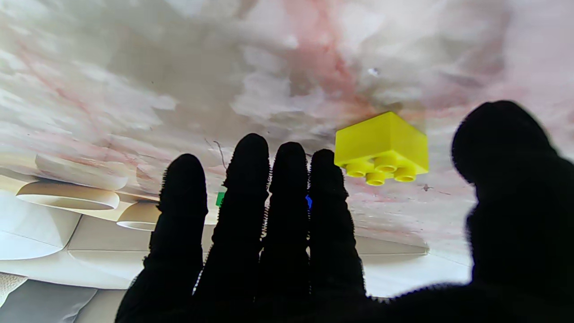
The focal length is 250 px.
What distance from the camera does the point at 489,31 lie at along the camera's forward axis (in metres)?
0.069

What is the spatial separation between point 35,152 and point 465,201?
19.21 inches

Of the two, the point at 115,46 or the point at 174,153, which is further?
the point at 174,153

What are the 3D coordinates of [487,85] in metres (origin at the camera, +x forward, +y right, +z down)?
(0.088, 0.076, -0.027)

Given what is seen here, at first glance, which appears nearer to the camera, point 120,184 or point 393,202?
point 393,202

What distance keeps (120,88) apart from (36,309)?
1.862 feet

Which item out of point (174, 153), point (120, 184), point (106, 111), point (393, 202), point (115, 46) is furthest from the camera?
point (120, 184)

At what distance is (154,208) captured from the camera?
566 mm

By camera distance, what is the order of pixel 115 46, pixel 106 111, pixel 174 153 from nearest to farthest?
pixel 115 46 < pixel 106 111 < pixel 174 153

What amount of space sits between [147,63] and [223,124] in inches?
2.09

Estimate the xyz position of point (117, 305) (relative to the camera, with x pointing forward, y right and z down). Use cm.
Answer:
(47.1, -31.4, 28.1)

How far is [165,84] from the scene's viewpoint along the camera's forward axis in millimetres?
121

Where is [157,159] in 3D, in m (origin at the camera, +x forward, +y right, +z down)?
(0.245, -0.122, -0.001)

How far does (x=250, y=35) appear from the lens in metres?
0.085

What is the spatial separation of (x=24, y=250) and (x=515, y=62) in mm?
697

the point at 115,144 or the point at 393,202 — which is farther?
the point at 393,202

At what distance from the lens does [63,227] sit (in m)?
0.506

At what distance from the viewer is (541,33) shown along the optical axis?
67mm

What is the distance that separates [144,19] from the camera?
86 mm

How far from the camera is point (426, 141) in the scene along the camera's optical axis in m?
0.122

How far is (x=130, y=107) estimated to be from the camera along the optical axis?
0.490 ft

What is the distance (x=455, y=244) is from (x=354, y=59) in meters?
0.517

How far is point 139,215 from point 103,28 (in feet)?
1.792
